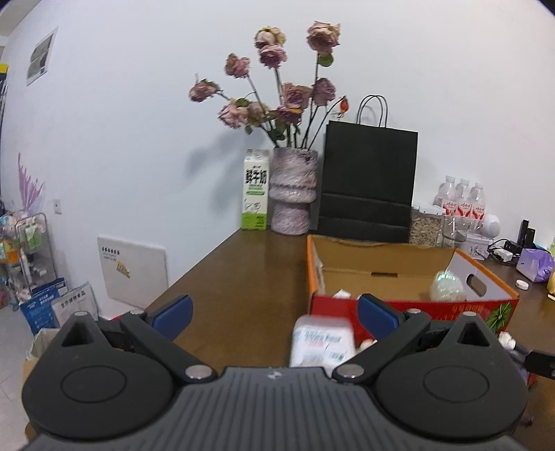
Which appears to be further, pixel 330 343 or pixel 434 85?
pixel 434 85

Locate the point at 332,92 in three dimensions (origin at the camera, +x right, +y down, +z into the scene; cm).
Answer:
(14.1, -34.7, 56.6)

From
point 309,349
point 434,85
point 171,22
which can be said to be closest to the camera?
point 309,349

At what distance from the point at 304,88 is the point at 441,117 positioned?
0.489 metres

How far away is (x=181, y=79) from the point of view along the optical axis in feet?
2.631

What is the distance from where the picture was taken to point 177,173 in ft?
2.956

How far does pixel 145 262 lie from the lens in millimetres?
1030

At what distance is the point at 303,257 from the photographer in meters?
0.588

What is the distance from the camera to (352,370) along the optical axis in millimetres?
60

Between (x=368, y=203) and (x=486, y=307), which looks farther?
(x=368, y=203)

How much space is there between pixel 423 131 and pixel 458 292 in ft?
1.912

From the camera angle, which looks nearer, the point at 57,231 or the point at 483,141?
the point at 483,141

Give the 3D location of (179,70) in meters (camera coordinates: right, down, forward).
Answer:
(-0.362, -0.608, 0.793)

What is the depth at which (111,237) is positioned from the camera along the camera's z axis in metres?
1.052

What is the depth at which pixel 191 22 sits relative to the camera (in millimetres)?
726

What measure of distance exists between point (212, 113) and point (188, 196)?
316 millimetres

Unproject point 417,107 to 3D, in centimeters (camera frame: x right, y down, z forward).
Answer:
(45.7, -40.3, 67.7)

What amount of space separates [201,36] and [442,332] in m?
1.073

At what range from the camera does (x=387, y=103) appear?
2.285 ft

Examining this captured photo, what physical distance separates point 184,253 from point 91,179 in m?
0.621

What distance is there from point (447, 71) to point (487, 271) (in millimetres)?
698

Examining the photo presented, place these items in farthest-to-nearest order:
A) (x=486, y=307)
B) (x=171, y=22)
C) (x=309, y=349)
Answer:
(x=171, y=22) > (x=486, y=307) > (x=309, y=349)

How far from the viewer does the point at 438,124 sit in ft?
2.210
